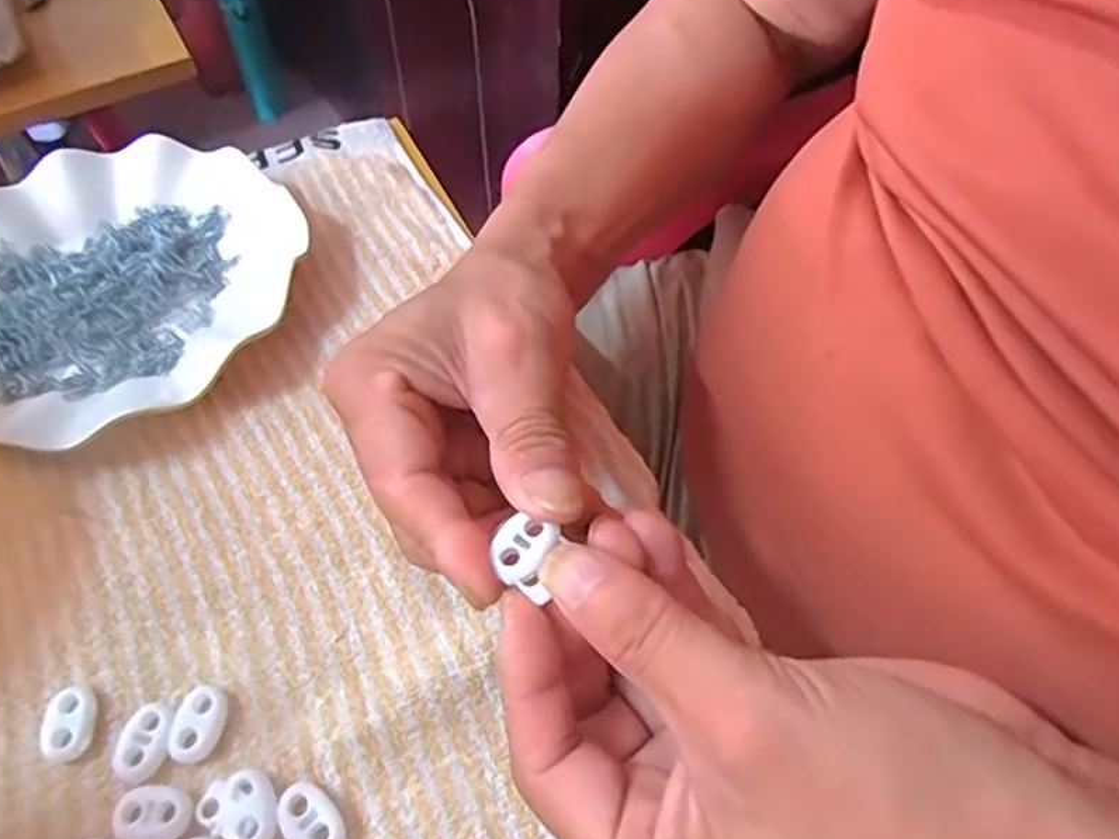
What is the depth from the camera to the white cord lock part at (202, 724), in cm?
24.5
